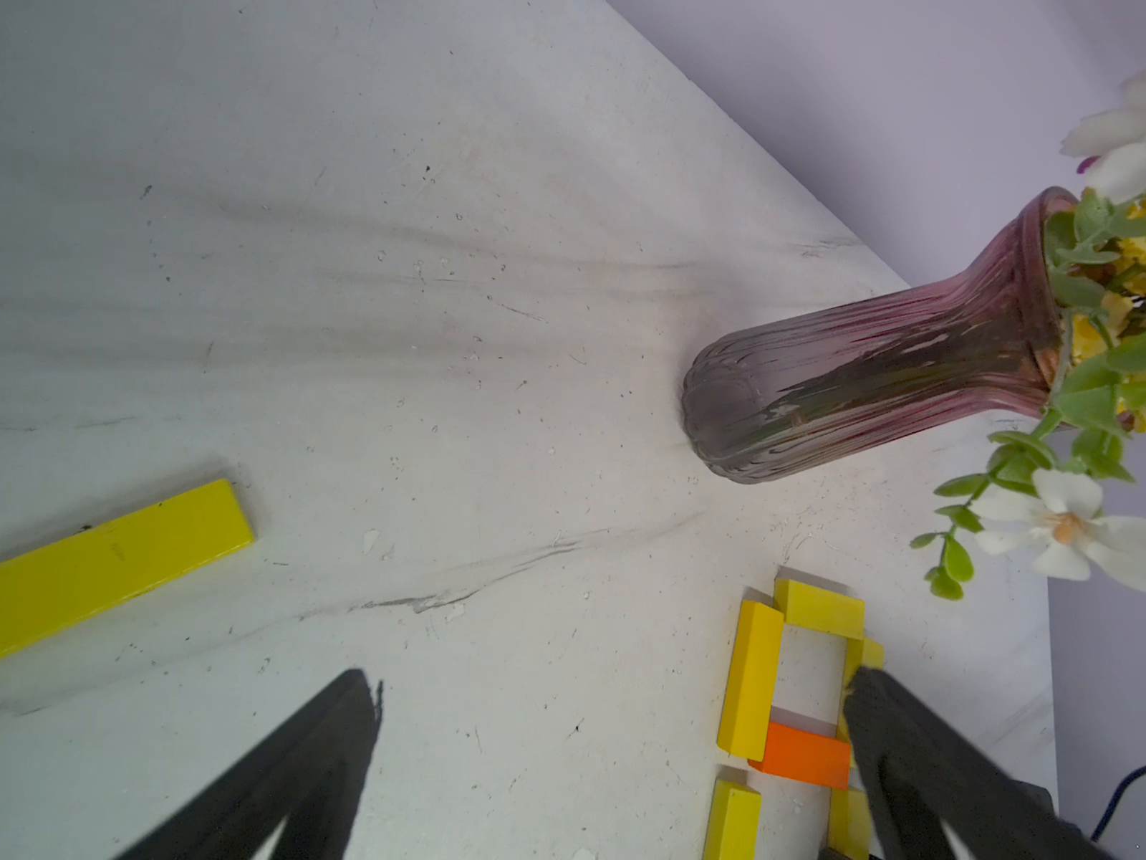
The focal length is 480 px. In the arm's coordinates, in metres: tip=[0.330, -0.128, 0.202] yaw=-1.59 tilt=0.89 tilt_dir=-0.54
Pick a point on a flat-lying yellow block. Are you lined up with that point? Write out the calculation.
Flat-lying yellow block: at (733, 828)
Spot straight below the gripper: (430, 616)
Gap right in the image ~ 0.191 m
Gap up in the image ~ -0.125 m
Image right, in the arm's axes = (cos(yaw), sin(yaw)) = (cos(-1.59), sin(-1.59)) = (-0.019, -1.000)
Image up, in the arm's axes = (-sin(yaw), cos(yaw)) = (1.000, -0.019)
Move = gap right * image right + gap up * image up = 0.191 * (-0.019, -1.000) + (-0.125) * (1.000, -0.019) = (-0.129, -0.189) m
New position = tip + move = (0.330, -0.128) + (-0.129, -0.189) = (0.201, -0.317) m
Length of the move = sqrt((-0.129)**2 + (-0.189)**2) = 0.229 m
Lined up (within 0.02 m)? 0.229 >= 0.02, so no
